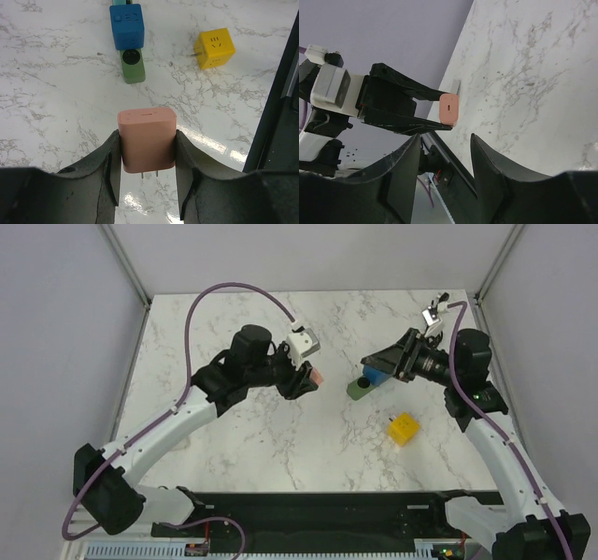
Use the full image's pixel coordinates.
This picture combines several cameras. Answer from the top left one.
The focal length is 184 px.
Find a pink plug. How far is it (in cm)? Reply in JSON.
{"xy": [147, 137], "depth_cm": 12.6}
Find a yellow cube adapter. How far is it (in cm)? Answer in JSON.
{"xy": [215, 48], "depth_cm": 36.0}
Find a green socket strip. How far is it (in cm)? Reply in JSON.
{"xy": [133, 65], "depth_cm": 37.9}
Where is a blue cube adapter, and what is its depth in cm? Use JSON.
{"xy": [126, 25], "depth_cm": 33.0}
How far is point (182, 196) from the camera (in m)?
0.115
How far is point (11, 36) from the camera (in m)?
0.419
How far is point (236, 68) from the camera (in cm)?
41.7
